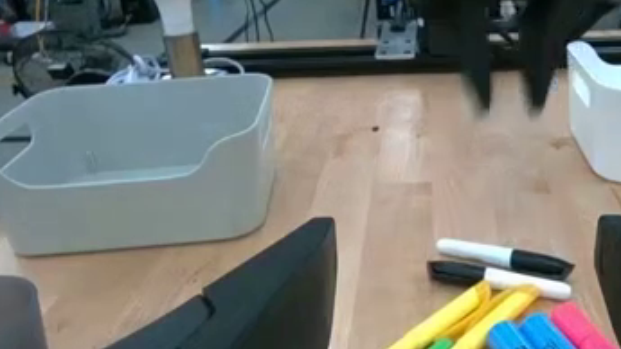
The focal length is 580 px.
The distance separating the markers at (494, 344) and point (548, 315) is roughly 1.5 inches.
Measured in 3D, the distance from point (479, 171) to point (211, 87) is 9.4 inches.
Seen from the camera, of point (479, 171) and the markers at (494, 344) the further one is point (479, 171).
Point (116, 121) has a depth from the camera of 21.0 inches.
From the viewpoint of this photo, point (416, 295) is 13.8 inches away.
